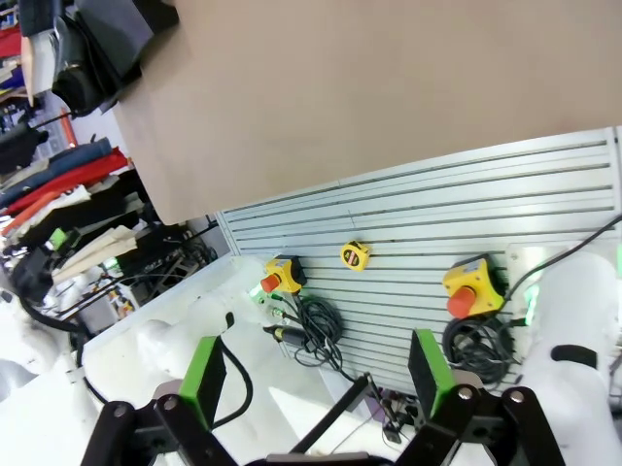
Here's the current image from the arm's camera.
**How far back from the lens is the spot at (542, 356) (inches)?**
11.9 in

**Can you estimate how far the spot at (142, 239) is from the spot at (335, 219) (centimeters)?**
206.4 cm

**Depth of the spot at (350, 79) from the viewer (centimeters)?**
39.0 cm

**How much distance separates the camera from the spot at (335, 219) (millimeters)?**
724 mm

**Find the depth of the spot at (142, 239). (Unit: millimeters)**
2356 mm

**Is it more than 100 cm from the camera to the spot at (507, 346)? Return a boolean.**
false

